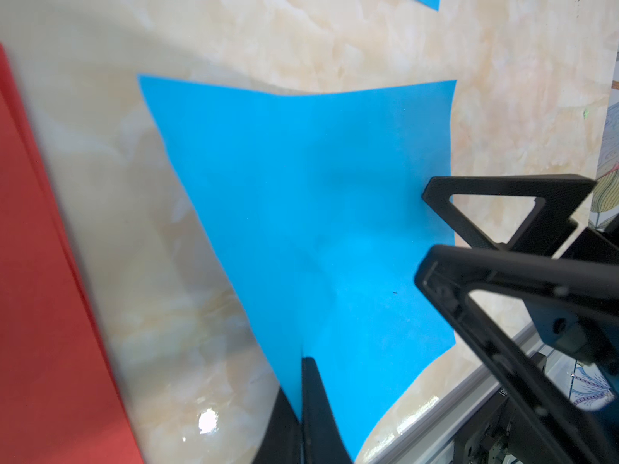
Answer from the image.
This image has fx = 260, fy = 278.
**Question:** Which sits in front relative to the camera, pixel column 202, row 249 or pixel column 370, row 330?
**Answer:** pixel column 202, row 249

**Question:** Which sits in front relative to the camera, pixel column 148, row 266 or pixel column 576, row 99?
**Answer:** pixel column 148, row 266

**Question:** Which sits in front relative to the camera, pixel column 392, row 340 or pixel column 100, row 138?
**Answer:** pixel column 100, row 138

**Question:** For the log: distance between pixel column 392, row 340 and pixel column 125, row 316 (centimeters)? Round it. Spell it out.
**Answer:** fifteen centimetres

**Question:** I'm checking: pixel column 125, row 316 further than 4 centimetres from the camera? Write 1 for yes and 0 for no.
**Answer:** 1

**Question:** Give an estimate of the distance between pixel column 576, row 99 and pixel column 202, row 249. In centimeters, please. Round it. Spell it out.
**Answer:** forty-one centimetres

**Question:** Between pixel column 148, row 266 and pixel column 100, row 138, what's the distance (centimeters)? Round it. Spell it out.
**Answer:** four centimetres

